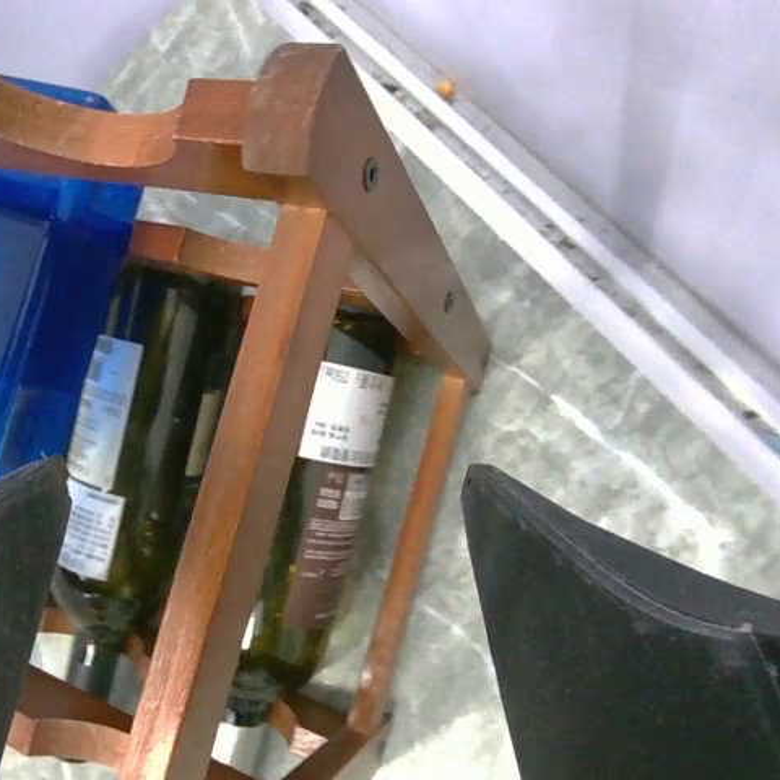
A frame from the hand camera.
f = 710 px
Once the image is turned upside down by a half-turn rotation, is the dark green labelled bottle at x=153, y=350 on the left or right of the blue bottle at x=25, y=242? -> Left
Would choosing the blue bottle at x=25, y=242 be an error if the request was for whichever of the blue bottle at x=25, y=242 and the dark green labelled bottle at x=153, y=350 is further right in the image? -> Yes
